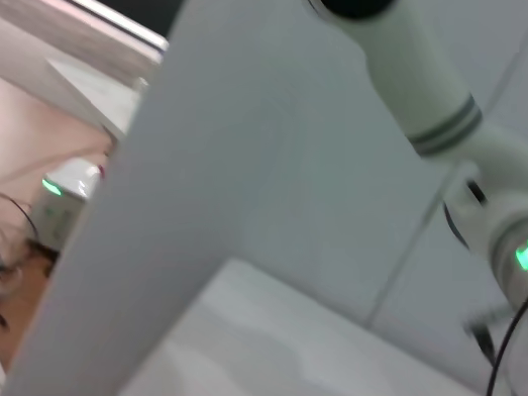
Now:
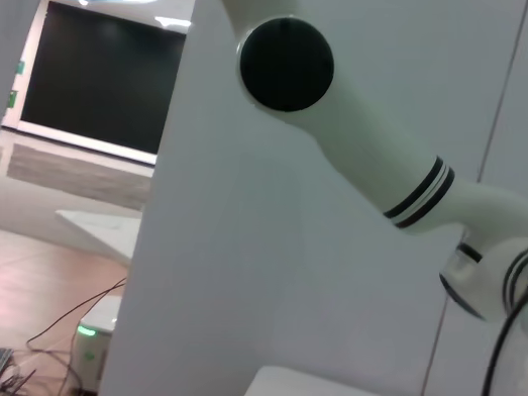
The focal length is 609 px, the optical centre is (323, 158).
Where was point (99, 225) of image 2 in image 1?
[89, 89]
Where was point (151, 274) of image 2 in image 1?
[144, 150]
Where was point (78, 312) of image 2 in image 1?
[43, 166]
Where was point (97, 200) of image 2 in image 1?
[78, 60]
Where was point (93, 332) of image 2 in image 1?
[57, 190]
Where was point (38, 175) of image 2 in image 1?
[23, 19]
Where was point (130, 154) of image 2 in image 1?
[120, 21]
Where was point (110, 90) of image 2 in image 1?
out of view
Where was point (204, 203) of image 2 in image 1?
[209, 95]
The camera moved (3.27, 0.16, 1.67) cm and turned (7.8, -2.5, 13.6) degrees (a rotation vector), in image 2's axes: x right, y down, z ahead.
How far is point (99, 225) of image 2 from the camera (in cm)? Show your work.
Same point in image 1: (89, 89)
Lens distortion: small
Corrected for the turn = (89, 89) rotated by (-7.8, 2.5, -13.6) degrees = (119, 225)
Disparity in x = 119 - 99 = 20 px
Pixels from centre = 119 - 323 = -204 px
Depth = (focal length * move right - pixels from centre * move ahead) / disparity = (609 * 3.27 - (-204) * 1.67) / 20 = (1991.43 - (-340.68)) / 20 = 2332.11 / 20 = 116.6 cm
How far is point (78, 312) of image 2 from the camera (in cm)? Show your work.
Same point in image 1: (43, 166)
Lens distortion: small
Corrected for the turn = (43, 166) rotated by (-7.8, 2.5, -13.6) degrees = (89, 311)
Disparity in x = 89 - 78 = 11 px
Pixels from centre = 89 - 323 = -234 px
Depth = (focal length * move right - pixels from centre * move ahead) / disparity = (609 * 3.27 - (-234) * 1.67) / 11 = (1991.43 - (-390.78)) / 11 = 2382.21 / 11 = 216.6 cm
